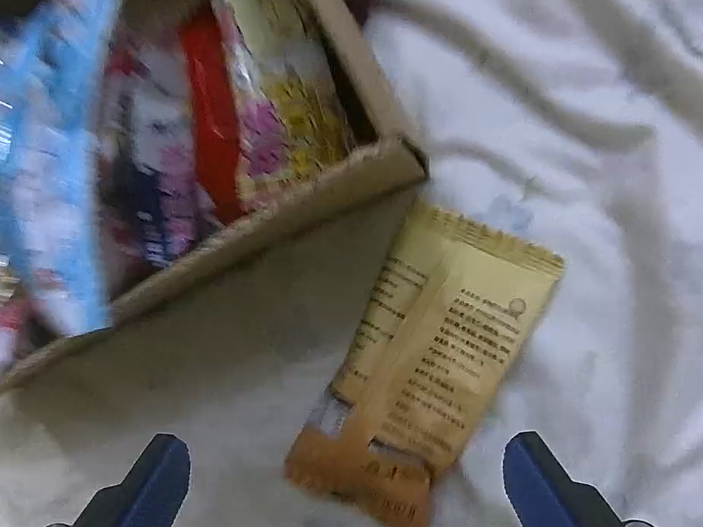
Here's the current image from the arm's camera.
- Is there more horizontal room between the light blue bag @ <45, 127> and the right edge of the photo than between it and the left edge?
- Yes
- Would shoving the light blue bag @ <45, 127> rightward bring it closer to the middle of the picture?
- Yes
